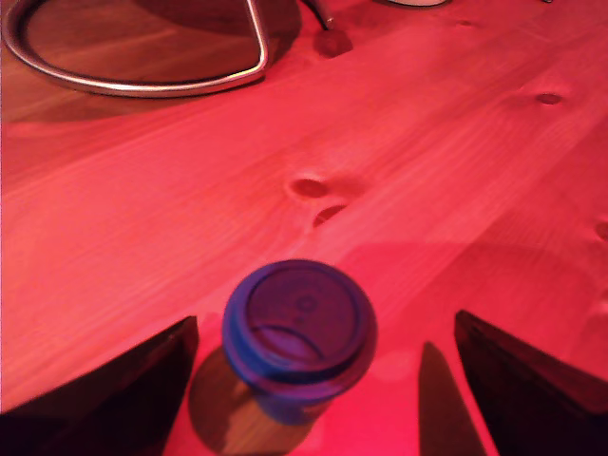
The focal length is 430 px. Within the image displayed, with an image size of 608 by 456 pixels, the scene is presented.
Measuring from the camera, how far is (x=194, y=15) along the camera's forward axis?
0.28 meters

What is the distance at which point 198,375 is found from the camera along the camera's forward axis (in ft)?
0.42

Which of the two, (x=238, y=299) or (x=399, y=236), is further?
(x=399, y=236)

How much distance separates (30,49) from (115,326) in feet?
0.61

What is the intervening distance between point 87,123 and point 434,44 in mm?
216

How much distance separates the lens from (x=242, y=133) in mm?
205

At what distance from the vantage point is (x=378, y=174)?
0.636 feet

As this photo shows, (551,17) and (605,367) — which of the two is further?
(551,17)

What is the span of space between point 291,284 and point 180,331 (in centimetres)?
3.9

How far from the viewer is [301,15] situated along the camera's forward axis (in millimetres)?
296

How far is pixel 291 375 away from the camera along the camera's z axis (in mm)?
87

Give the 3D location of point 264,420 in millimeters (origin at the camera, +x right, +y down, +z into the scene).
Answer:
(-11, 53, 120)

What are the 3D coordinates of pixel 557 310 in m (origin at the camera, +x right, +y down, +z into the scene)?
(0.089, 0.029, 0.153)

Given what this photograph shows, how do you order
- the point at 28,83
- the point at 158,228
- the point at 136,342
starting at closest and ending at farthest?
the point at 136,342, the point at 158,228, the point at 28,83

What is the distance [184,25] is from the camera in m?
0.27

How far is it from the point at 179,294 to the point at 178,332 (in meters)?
0.03

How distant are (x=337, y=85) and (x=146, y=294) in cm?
15.7

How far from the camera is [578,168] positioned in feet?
0.68

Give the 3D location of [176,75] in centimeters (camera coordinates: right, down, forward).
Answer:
(-6.8, -8.2, 23.3)

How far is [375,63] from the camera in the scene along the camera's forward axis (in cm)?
26.2

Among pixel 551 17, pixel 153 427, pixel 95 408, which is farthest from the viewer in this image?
pixel 551 17

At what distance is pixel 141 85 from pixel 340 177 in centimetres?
10.9

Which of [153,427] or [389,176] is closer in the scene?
[153,427]
